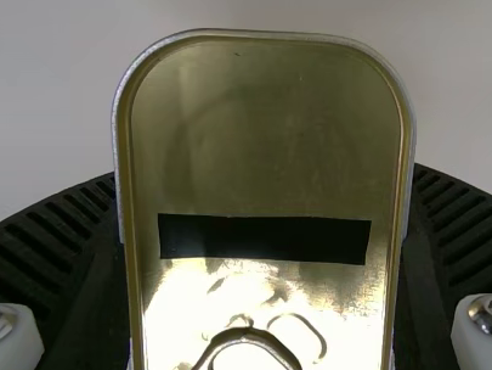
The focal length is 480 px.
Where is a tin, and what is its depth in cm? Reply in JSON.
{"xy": [261, 133], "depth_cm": 8.7}
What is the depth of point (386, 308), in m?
0.093
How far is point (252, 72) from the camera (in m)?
0.085
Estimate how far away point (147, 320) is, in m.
0.092
